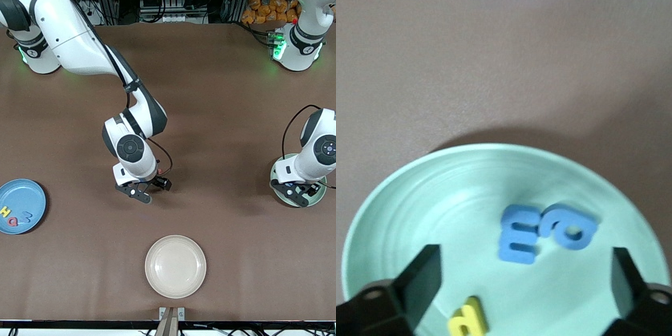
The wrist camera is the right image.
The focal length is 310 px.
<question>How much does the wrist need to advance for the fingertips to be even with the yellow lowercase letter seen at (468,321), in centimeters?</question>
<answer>4.3 cm</answer>
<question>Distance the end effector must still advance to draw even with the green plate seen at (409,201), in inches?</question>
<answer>1.3 in</answer>
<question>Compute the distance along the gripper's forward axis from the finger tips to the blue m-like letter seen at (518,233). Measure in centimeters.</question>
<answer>3.1 cm</answer>
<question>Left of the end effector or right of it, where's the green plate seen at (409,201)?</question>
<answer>left</answer>
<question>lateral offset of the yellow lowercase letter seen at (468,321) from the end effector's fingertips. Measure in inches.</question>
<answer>1.7 in to the left</answer>
